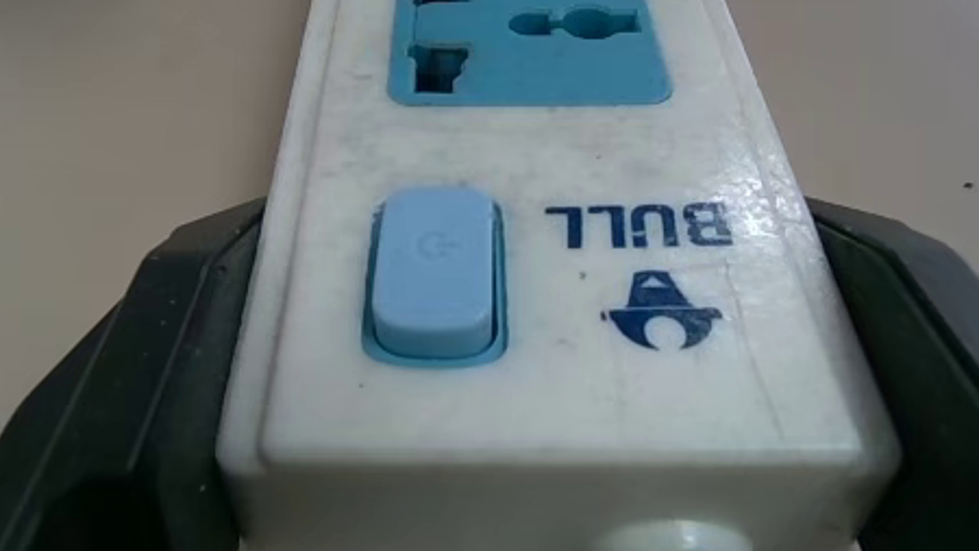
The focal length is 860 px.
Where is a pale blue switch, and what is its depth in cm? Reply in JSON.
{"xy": [436, 275], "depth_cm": 7.6}
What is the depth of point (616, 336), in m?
0.075
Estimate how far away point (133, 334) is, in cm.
7.0
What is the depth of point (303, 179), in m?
0.092
